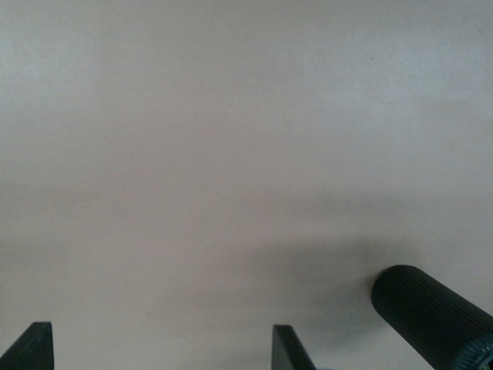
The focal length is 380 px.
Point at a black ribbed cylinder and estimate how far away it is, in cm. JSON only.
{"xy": [451, 332], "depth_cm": 42.9}
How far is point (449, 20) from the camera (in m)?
0.507
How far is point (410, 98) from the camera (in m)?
0.528
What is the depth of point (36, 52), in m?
0.499
